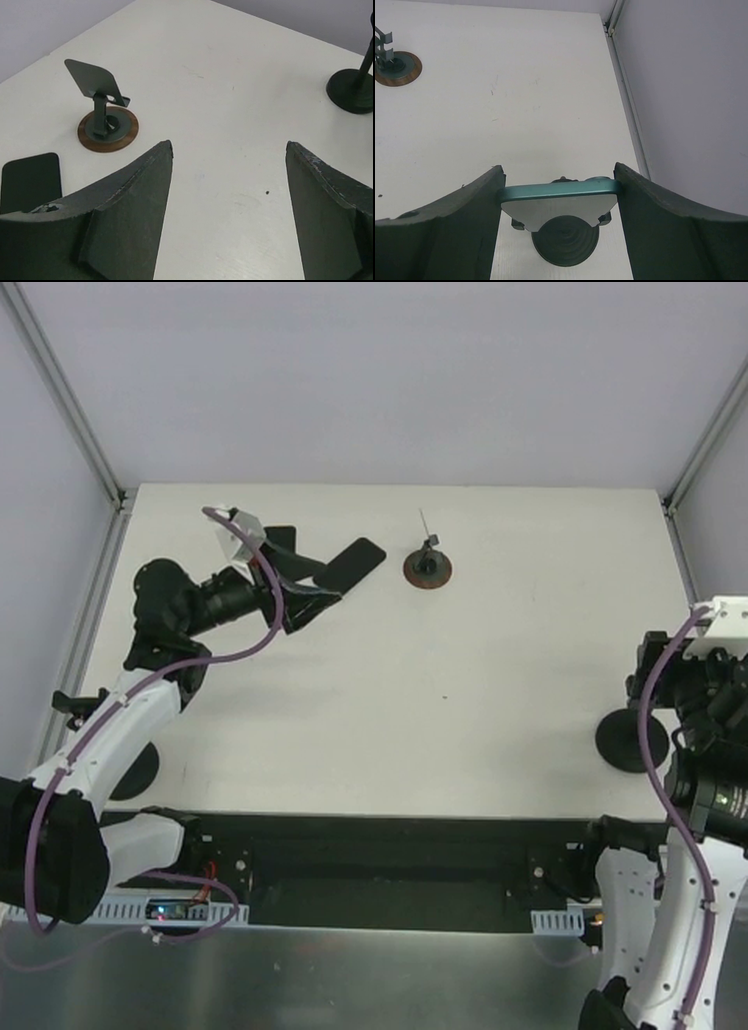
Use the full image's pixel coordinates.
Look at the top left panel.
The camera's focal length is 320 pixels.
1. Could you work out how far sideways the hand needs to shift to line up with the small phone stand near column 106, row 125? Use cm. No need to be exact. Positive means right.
-19
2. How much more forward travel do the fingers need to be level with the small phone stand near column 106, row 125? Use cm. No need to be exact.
21
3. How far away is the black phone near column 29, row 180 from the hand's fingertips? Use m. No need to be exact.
0.40
